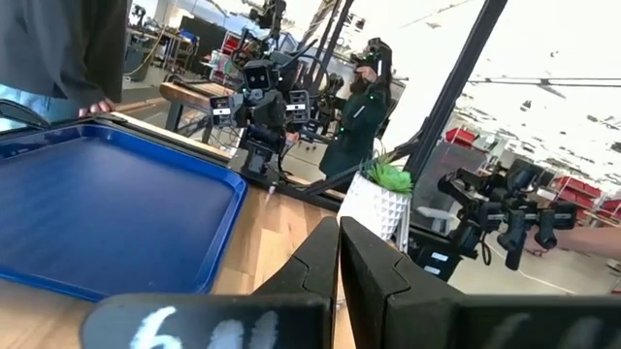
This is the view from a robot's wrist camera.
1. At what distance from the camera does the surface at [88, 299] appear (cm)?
around 27.3 centimeters
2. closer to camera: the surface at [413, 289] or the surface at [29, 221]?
the surface at [413, 289]
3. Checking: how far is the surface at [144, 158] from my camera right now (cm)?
around 64.3 centimeters
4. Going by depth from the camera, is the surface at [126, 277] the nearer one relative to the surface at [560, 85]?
yep
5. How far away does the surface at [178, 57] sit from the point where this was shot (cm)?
around 432.8 centimeters
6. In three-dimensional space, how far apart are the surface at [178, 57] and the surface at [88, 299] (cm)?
around 473.0 centimeters
